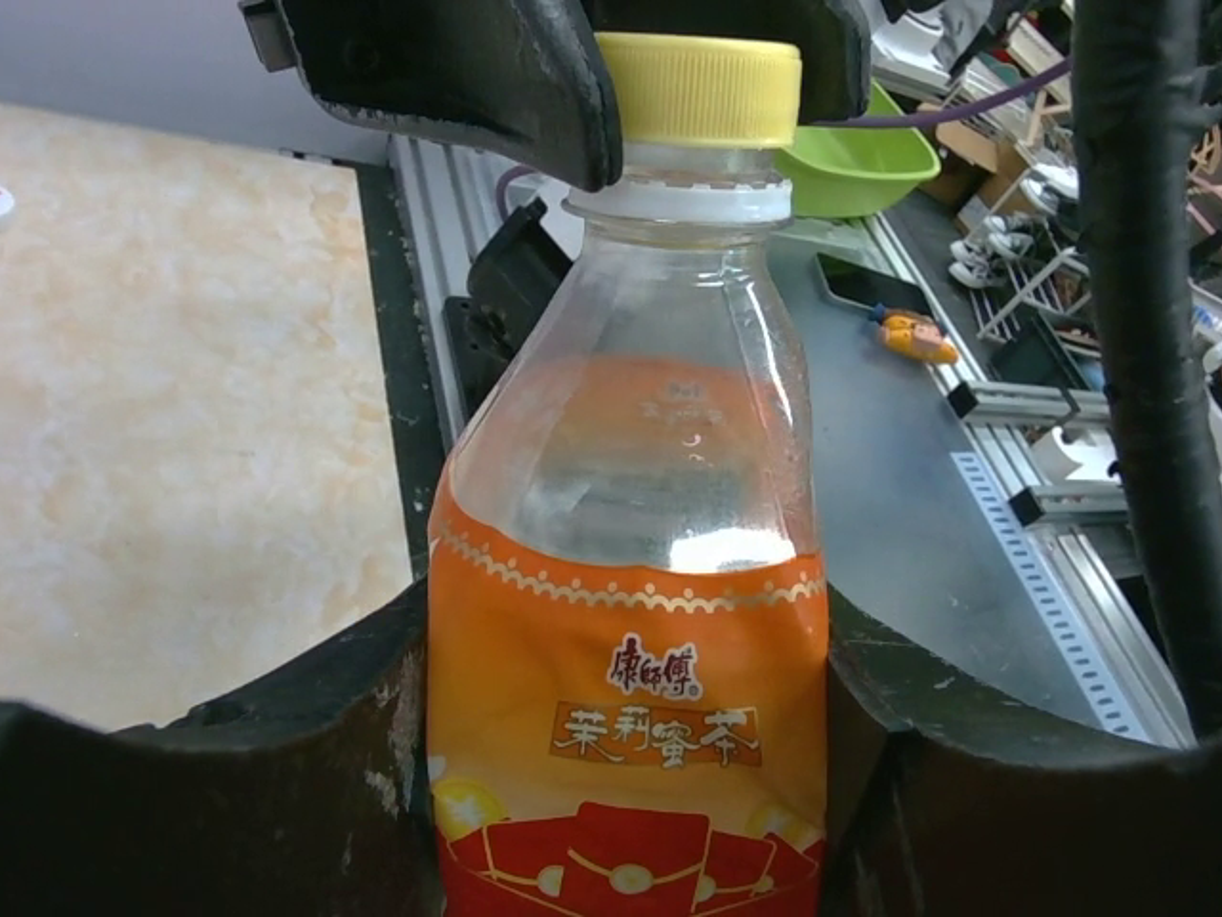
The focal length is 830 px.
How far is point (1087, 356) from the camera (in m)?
2.599
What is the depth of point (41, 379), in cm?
44.6
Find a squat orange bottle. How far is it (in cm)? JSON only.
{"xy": [629, 600], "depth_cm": 9.2}
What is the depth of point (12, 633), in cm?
36.9
